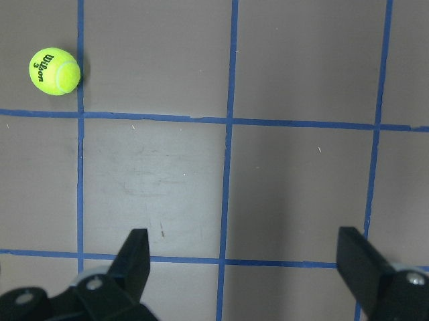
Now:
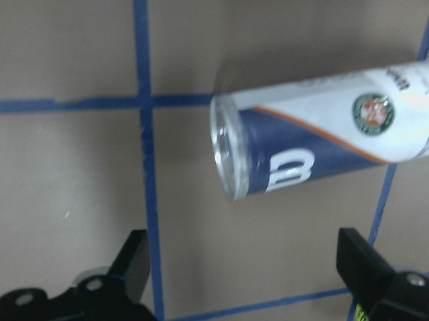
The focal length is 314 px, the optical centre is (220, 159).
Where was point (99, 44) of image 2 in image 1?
[213, 93]
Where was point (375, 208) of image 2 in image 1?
[365, 202]
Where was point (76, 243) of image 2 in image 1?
[184, 193]
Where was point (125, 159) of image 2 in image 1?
[216, 148]
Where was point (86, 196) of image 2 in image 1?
[194, 166]
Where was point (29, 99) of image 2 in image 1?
[180, 115]
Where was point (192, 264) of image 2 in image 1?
[244, 221]
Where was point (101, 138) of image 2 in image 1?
[207, 136]
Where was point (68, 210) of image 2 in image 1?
[184, 173]
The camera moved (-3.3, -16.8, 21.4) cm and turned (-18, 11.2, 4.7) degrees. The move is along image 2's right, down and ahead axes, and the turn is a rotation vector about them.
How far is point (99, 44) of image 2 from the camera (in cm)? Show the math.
Match in image 1: (213, 93)
Lens distortion: small
Corrected for the turn = (213, 93) rotated by (18, -11.2, -4.7) degrees = (134, -21)
Disparity in y = -21 - 44 = -65 px
Pixels from centre = -21 - 159 = -180 px
Depth = (focal length * move down - pixels from centre * move ahead) / disparity = (314 * (-16.8) - (-180) * 21.4) / (-65) = (-5275.2 - (-3852)) / (-65) = -1423.2 / (-65) = 21.9 cm
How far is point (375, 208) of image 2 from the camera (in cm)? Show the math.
Match in image 1: (365, 202)
Lens distortion: small
Corrected for the turn = (365, 202) rotated by (18, -11.2, -4.7) degrees = (296, 94)
Disparity in y = 94 - 208 = -114 px
Pixels from centre = 94 - 159 = -65 px
Depth = (focal length * move down - pixels from centre * move ahead) / disparity = (314 * (-16.8) - (-65) * 21.4) / (-114) = (-5275.2 - (-1391)) / (-114) = -3884.2 / (-114) = 34.1 cm
